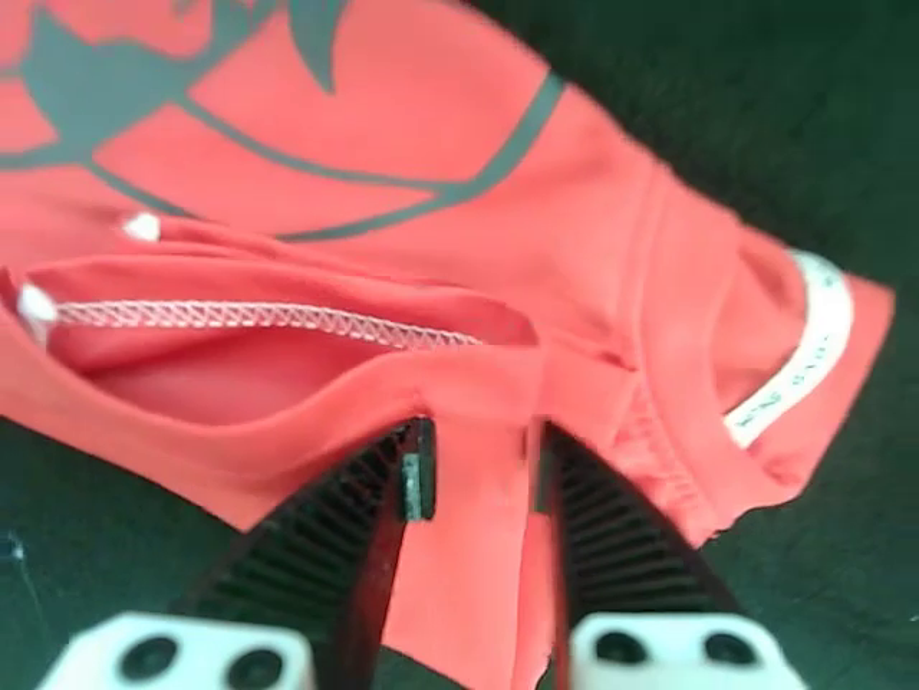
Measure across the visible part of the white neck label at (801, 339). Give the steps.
Real size ≈ 3.6 cm
Edges: (768, 425), (831, 263)
Size in pixels = √((831 − 768)² + (425 − 263)²) = 174 px
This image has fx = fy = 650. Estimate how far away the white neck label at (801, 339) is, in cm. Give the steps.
Distance = focal length × real size ÷ size in pixels = 650 × 3.6 ÷ 174 = 13.4 cm
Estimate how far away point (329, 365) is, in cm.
13.6
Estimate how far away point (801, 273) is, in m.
0.127
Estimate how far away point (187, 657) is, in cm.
7.1
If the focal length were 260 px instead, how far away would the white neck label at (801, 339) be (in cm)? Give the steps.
Distance = focal length × real size ÷ size in pixels = 260 × 3.6 ÷ 174 = 5.4 cm
